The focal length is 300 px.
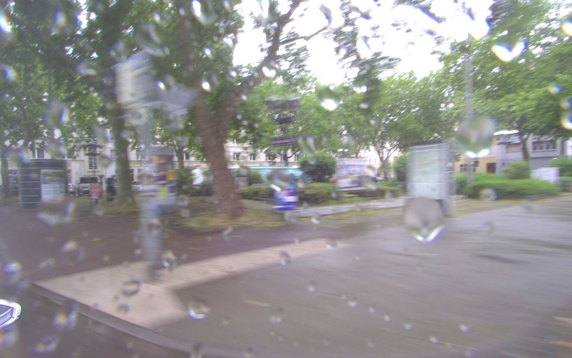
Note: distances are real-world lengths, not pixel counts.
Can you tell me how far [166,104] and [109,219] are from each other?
859 centimetres

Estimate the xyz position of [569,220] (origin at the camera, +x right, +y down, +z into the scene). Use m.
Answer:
(8.37, 1.19, 8.83)

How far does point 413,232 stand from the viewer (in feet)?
24.2

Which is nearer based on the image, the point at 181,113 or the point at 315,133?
the point at 181,113

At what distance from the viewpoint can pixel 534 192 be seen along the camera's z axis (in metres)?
14.8

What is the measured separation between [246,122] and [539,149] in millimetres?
59015

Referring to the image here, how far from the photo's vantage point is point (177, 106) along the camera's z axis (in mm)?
5198

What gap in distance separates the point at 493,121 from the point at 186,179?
123 feet

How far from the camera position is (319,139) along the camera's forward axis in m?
42.9

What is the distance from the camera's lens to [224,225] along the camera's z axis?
31.3 feet

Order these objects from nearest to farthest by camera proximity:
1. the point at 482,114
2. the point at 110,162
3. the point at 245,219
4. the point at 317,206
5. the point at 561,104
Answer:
the point at 245,219 → the point at 317,206 → the point at 561,104 → the point at 482,114 → the point at 110,162

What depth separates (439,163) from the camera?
9588 mm

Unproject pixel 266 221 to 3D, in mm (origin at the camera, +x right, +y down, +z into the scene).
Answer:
(-635, 1336, 9828)

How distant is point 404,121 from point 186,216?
4414 centimetres

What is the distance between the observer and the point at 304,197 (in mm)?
13883

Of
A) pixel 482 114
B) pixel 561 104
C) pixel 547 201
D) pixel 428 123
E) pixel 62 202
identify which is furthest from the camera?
pixel 428 123

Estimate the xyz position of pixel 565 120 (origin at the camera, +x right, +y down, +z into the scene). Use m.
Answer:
(28.17, -5.67, 30.43)

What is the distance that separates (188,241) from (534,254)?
706 cm

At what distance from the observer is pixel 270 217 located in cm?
1051

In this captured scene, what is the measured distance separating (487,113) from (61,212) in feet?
147

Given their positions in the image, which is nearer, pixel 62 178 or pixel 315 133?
pixel 62 178

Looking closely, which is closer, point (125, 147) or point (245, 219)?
point (245, 219)

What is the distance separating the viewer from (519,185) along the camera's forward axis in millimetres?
14948
